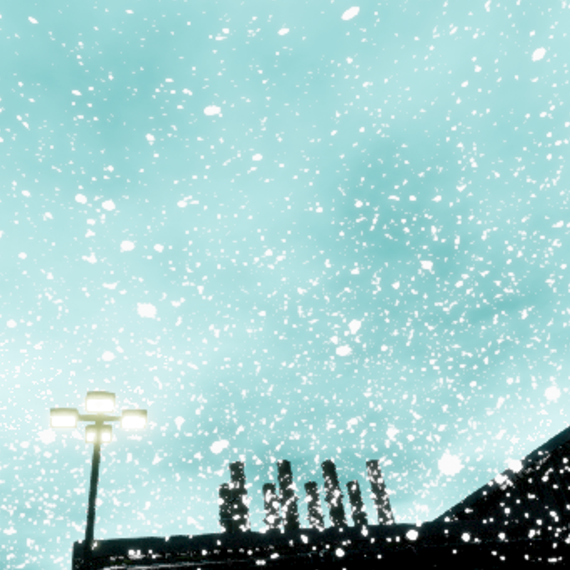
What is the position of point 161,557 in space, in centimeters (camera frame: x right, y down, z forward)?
(-607, 1345, 2554)

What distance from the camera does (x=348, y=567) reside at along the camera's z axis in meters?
26.3

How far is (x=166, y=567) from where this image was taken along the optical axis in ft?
78.5

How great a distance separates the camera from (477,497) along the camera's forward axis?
42.4m

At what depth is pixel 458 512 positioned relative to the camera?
44348 millimetres

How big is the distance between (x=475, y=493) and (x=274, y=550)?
22.5 meters

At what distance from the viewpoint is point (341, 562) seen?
2621 centimetres

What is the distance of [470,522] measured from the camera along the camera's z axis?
30392 millimetres

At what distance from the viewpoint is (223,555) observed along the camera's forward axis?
2641 cm

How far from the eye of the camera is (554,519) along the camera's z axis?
3211cm

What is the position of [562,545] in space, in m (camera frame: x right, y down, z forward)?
(16.28, 15.39, 30.32)

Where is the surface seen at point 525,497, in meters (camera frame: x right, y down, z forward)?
(17.98, 15.98, 38.86)

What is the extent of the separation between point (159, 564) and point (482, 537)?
18.8m

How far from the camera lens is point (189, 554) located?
84.4 feet
